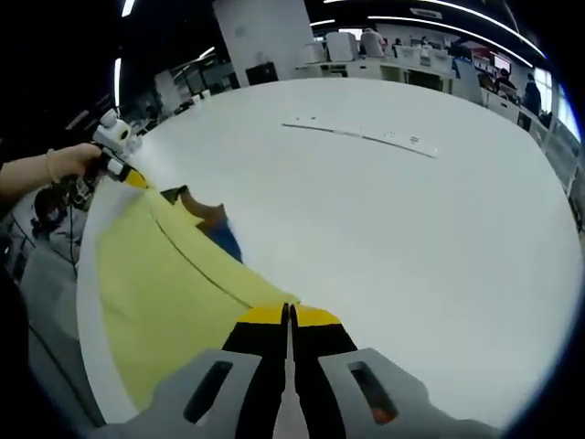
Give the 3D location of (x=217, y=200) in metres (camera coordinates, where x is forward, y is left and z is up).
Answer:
(0.236, 0.093, 0.024)

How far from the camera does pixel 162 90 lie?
357.6 centimetres

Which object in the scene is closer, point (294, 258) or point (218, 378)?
point (218, 378)

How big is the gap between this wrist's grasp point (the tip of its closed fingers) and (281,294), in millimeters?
18

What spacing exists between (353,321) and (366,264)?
4.5cm

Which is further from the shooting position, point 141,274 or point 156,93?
point 156,93

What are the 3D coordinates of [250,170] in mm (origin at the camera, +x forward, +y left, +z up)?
(267, 55, 70)

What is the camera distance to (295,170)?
24.1cm

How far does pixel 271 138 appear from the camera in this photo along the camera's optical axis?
32.9cm

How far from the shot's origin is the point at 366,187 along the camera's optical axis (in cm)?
19.3

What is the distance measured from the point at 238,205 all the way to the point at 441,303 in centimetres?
22.2

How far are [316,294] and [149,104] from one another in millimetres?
6073

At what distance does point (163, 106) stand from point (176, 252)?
5.924 meters

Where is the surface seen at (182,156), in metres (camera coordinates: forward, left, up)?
(0.402, 0.260, 0.152)

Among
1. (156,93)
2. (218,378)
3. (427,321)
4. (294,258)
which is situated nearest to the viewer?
(218,378)

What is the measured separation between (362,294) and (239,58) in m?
3.478

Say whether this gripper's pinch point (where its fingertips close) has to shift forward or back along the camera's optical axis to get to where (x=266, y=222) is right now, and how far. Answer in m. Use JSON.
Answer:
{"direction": "forward", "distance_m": 0.063}

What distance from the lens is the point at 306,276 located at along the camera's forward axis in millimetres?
143

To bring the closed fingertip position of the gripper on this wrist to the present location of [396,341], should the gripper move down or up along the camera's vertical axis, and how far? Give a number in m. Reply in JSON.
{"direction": "down", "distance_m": 0.024}

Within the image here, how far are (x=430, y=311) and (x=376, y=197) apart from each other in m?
0.121

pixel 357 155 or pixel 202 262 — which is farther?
pixel 357 155

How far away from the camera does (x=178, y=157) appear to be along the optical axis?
1.346 ft

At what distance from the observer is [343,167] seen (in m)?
0.223

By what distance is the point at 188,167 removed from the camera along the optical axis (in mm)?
343

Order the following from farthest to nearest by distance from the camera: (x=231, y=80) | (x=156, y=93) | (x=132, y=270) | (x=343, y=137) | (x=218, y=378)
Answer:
(x=156, y=93) → (x=231, y=80) → (x=343, y=137) → (x=132, y=270) → (x=218, y=378)

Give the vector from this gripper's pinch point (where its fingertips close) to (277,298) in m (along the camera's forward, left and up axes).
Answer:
(0.001, 0.020, -0.001)

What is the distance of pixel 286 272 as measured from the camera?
0.491ft
